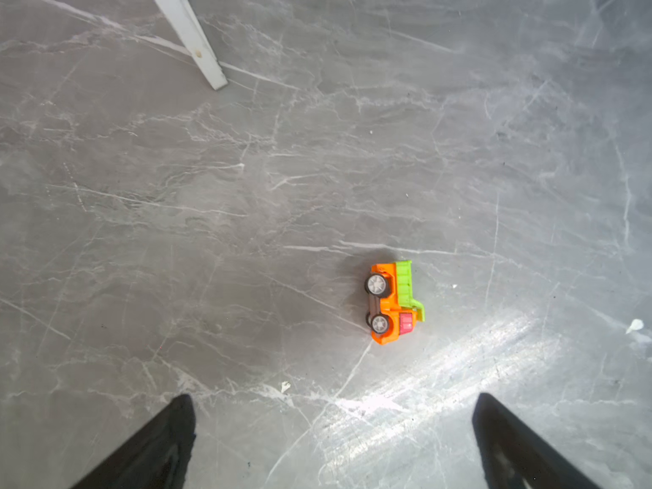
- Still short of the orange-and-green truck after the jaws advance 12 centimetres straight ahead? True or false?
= false
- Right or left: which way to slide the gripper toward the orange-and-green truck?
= right
